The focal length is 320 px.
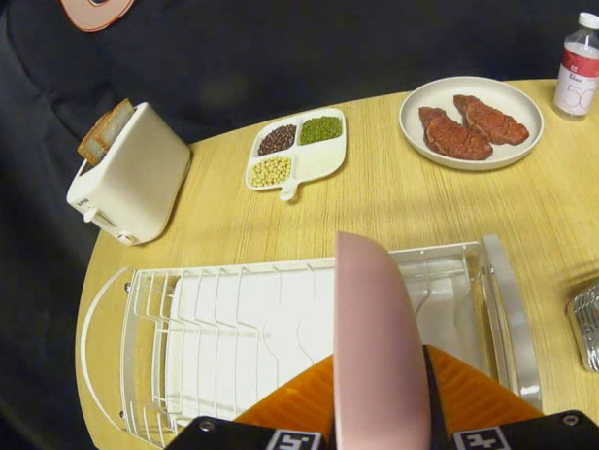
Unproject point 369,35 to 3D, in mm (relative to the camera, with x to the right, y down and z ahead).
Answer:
(91, -355, 425)

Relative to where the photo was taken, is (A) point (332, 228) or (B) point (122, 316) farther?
(B) point (122, 316)

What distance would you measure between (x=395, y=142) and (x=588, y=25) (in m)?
0.32

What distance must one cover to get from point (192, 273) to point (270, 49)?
17.18 inches

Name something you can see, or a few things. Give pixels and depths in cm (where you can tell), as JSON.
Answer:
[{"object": "dish rack", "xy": [220, 334], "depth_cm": 32.6}, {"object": "table", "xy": [580, 208], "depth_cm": 24.3}, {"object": "pink plate", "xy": [376, 354]}]

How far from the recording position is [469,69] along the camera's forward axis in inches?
17.14

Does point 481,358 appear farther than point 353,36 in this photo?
No

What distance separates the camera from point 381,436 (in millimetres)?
70

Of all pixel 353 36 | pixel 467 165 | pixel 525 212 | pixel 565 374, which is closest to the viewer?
pixel 565 374

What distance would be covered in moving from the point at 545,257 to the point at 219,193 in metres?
0.43

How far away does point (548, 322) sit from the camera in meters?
0.21

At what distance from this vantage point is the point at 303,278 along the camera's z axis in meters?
0.32

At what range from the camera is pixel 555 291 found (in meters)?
0.22

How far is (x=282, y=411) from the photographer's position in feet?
0.29

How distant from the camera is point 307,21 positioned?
0.42m

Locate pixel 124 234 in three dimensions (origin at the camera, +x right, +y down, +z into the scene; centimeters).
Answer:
(-27.1, 1.7, 43.2)

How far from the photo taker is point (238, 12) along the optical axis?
0.41 meters

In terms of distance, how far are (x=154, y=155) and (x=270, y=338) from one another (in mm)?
356
